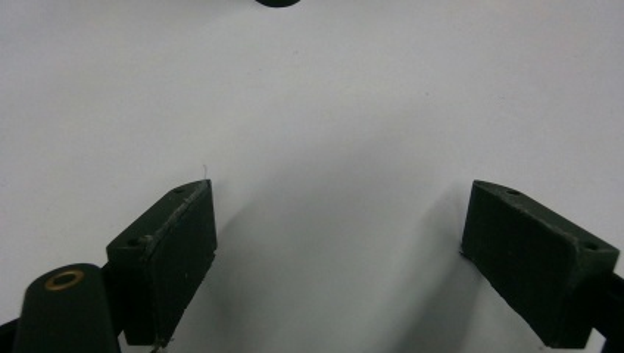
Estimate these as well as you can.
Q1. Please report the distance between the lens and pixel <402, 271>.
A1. 103 mm

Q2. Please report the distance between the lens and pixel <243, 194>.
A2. 116 mm

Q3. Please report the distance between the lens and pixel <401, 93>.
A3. 137 mm

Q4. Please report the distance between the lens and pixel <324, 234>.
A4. 109 mm

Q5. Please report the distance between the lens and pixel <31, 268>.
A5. 105 mm

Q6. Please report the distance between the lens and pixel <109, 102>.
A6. 137 mm

